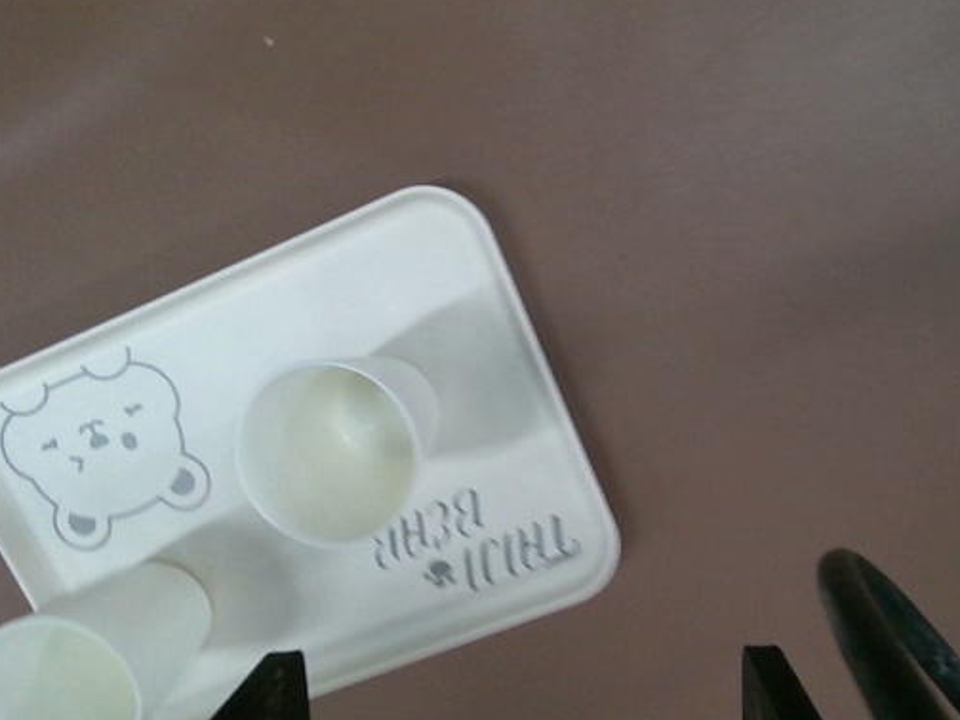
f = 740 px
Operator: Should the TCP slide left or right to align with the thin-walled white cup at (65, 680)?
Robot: left
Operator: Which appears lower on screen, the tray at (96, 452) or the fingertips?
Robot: the fingertips
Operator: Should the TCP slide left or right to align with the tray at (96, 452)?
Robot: left
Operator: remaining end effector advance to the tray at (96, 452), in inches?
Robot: 8.9
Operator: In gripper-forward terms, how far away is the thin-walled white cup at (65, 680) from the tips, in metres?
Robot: 0.168
